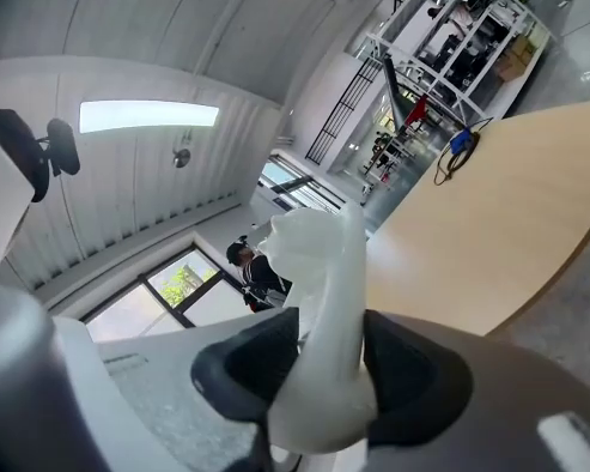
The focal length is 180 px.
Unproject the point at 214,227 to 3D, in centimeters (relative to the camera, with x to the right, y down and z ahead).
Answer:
(-123.4, -12.7, 276.4)

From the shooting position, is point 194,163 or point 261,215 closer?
point 194,163

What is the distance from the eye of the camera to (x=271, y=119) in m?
2.360

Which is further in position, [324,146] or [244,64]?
[324,146]

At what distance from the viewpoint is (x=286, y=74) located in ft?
6.584

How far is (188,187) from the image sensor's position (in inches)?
90.84

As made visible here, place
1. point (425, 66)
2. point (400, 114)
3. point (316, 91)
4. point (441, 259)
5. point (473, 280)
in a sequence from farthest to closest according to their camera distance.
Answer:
1. point (316, 91)
2. point (425, 66)
3. point (400, 114)
4. point (441, 259)
5. point (473, 280)

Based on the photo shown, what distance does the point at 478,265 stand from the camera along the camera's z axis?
0.261 metres

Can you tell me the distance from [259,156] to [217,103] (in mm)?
1131

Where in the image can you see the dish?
(322, 316)

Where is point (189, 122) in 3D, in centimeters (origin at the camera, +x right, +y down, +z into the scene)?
(-90.8, -90.3, 129.2)

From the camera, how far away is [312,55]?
1815 millimetres

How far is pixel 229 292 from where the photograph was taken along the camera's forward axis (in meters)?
2.548

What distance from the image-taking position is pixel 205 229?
8.710ft

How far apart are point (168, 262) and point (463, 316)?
299.4 cm

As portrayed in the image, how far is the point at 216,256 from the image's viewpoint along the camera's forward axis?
2.628 meters

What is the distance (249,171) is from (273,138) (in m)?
0.729

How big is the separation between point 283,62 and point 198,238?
8.711ft
